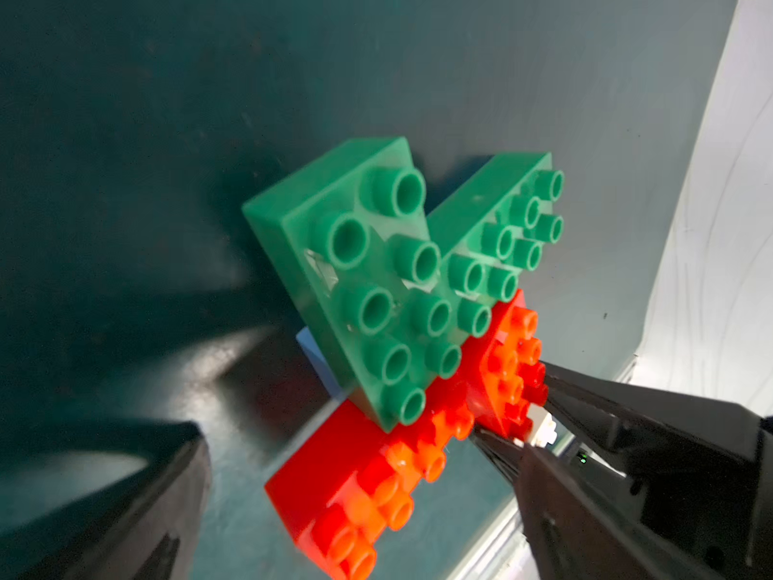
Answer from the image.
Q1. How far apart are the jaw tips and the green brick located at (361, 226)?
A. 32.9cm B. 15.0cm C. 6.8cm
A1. C

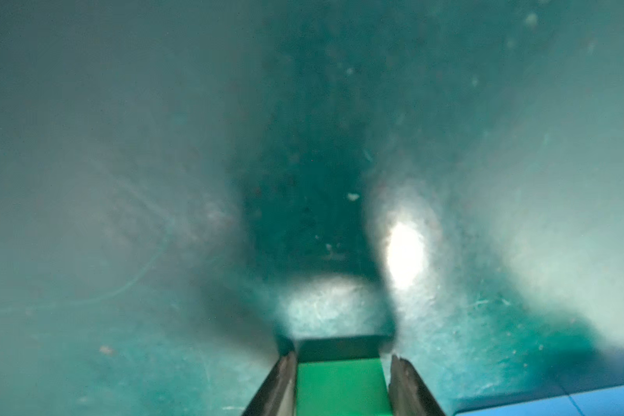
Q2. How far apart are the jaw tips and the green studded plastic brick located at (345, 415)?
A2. 1.8cm

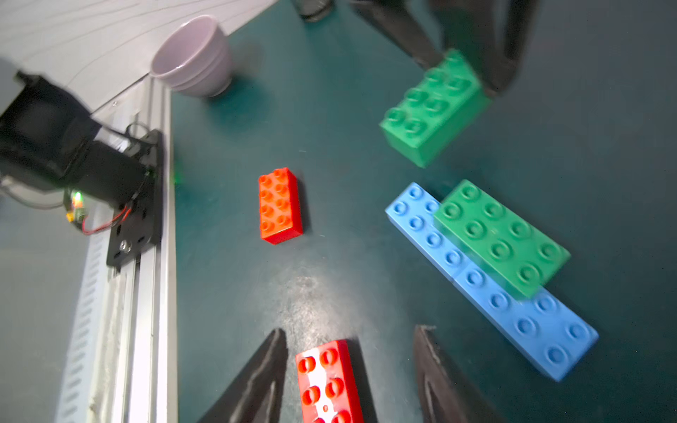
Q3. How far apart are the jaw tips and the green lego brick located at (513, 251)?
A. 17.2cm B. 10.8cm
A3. B

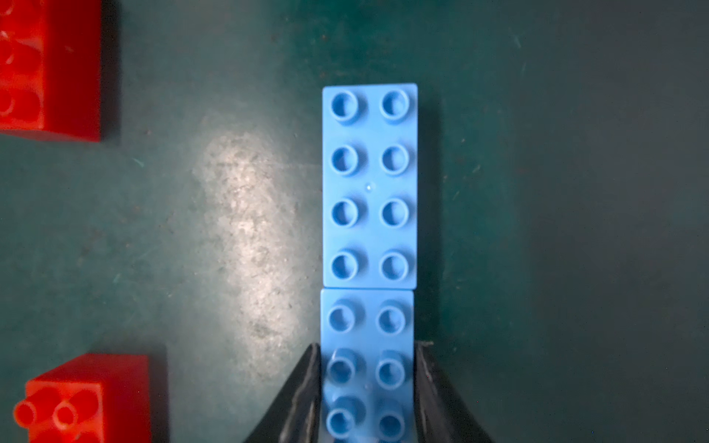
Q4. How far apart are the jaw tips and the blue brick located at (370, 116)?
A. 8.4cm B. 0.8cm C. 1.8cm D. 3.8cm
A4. A

